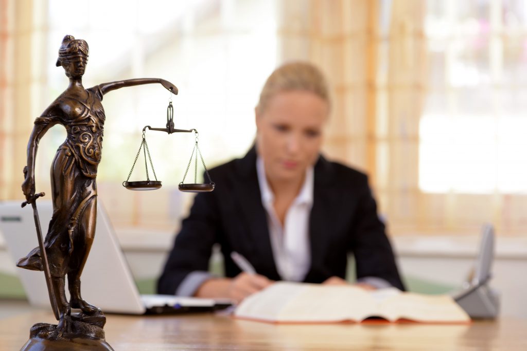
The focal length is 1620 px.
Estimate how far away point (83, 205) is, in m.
1.421
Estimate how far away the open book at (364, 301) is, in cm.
206.2
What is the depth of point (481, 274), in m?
2.384
